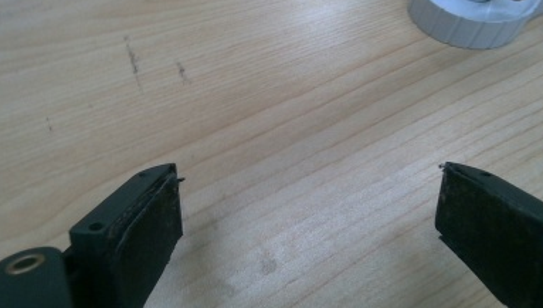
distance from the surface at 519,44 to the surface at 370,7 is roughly 3 inches
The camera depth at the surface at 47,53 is 6 inches.
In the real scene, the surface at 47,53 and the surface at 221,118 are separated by 4 inches, point to point.
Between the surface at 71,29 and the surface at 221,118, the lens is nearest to the surface at 221,118.
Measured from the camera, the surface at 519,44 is 6 inches away.
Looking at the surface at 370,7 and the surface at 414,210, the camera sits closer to the surface at 414,210.
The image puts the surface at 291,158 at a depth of 5 inches.
